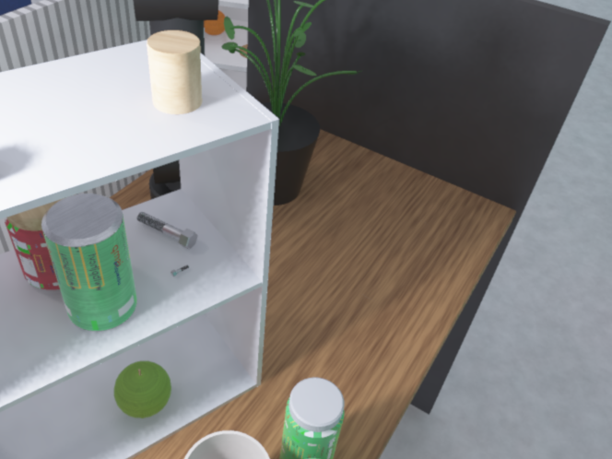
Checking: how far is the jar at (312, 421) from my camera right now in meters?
0.577
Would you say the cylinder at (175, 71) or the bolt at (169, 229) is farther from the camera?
bolt
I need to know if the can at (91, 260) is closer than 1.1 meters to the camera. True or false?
True
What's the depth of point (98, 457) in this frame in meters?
0.662
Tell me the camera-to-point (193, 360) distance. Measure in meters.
0.768
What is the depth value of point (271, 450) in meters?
0.696
